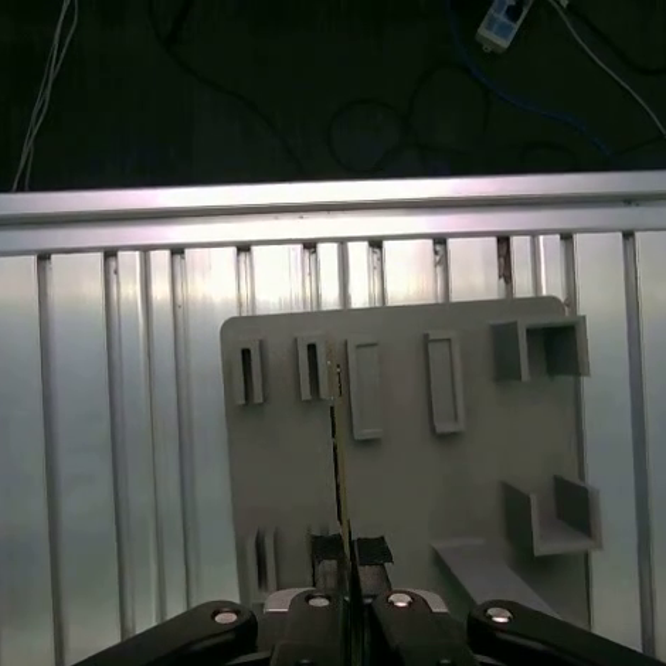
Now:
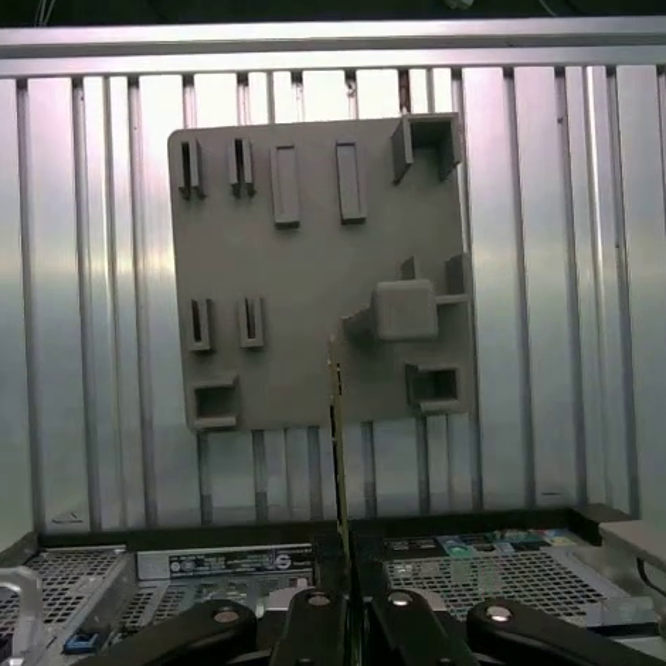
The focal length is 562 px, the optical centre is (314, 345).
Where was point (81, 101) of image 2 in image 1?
[114, 275]
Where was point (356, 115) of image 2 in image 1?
[446, 290]
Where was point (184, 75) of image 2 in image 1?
[239, 246]
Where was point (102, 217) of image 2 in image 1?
[141, 421]
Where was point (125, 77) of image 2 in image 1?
[167, 249]
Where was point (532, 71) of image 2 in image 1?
[656, 236]
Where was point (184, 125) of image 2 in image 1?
[239, 309]
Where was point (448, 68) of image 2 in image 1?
[556, 234]
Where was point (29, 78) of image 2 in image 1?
[52, 253]
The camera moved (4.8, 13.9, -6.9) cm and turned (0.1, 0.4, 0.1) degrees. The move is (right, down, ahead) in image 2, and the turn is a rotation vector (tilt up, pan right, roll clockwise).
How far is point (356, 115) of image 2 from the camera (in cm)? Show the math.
Match in image 1: (446, 290)
Lens distortion: small
With the camera's turn undone = (446, 290) rotated by (-0.1, -0.4, -0.1) degrees = (442, 291)
Disparity in y = 291 − 115 = 176 px
Pixels from centre = 291 − 345 = -54 px
Depth = (focal length × move down − pixels from centre × move ahead) / disparity = (562 × 13.9 − (-54) × (-6.9)) / 176 = (7811.8 − 372.6) / 176 = 7439.2 / 176 = 42.3 cm
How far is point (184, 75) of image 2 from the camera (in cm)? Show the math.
Match in image 1: (239, 246)
Lens distortion: small
With the camera's turn undone = (239, 246) rotated by (-0.1, -0.4, -0.1) degrees = (235, 247)
Disparity in y = 247 − 75 = 172 px
Pixels from centre = 247 − 345 = -98 px
Depth = (focal length × move down − pixels from centre × move ahead) / disparity = (562 × 13.9 − (-98) × (-6.9)) / 172 = (7811.8 − 676.2) / 172 = 7135.6 / 172 = 41.5 cm
